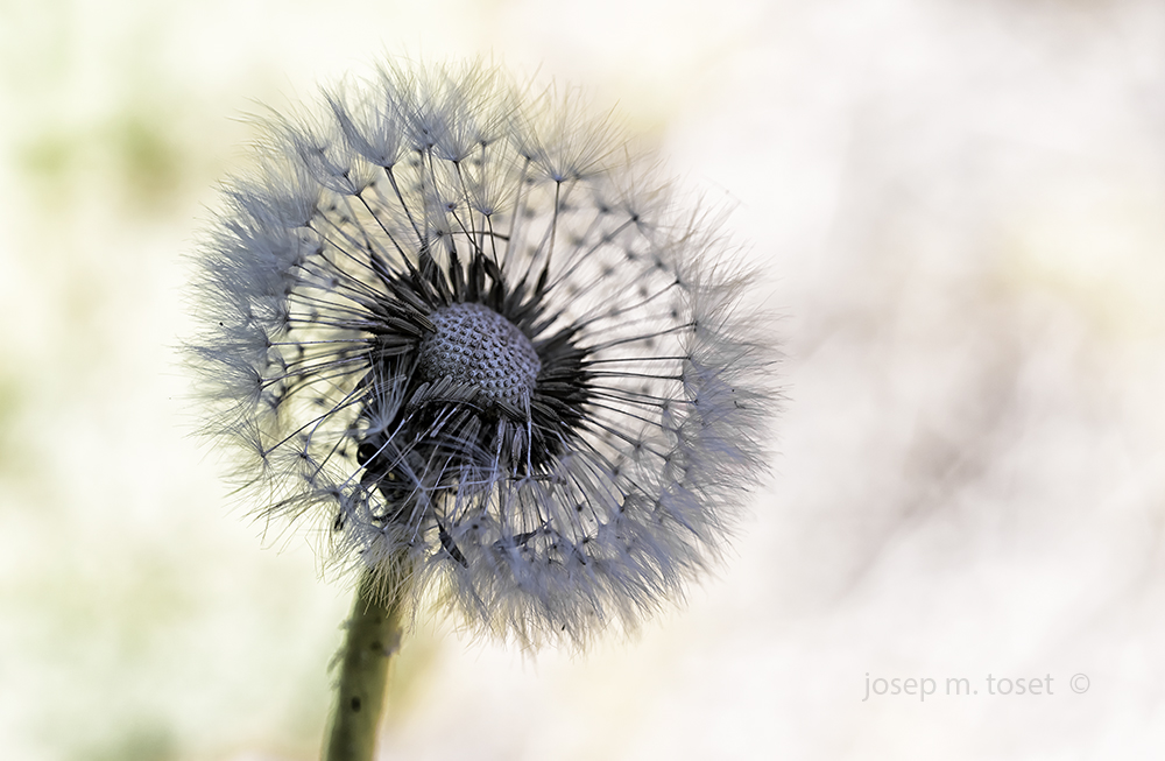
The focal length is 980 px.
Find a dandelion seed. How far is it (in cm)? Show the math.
Pixel: (485, 354)
Endpoints: (266, 154), (708, 559)
Apparent size = sqrt((708 - 266)^2 + (559 - 154)^2) = 599 px
True size: about 4.5 cm
Distance = focal length * true size / apparent size = 980 * 4.5 / 599 = 7.4 cm
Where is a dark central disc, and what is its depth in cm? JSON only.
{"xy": [480, 353], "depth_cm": 7.0}
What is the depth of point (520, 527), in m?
0.07
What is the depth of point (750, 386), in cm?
7.6
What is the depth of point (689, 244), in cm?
7.8
